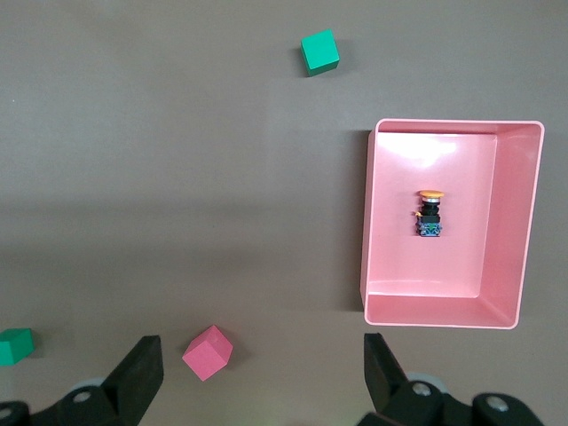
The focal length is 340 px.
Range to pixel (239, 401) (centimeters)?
69.7 centimeters
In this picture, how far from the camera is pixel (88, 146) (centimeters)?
62.5 centimeters
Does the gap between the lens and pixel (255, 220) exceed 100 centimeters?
No
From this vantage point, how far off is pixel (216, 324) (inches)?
26.4 inches
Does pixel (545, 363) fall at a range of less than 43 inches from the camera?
Yes
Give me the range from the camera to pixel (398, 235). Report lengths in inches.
24.6 inches
